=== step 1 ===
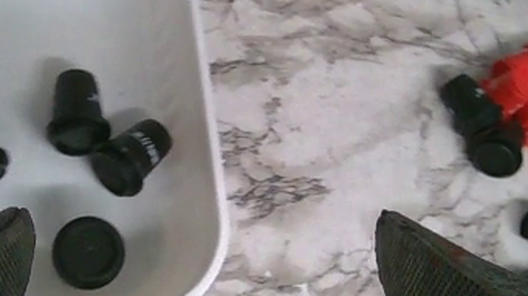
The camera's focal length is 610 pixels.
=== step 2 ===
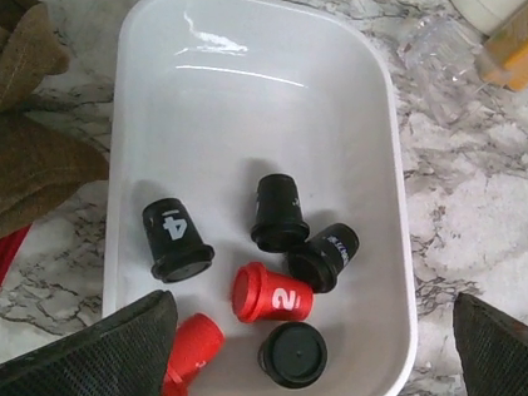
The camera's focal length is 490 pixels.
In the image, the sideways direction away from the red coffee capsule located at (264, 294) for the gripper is right.
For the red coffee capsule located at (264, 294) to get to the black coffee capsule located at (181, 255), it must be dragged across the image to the left.
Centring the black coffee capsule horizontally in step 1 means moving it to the right.
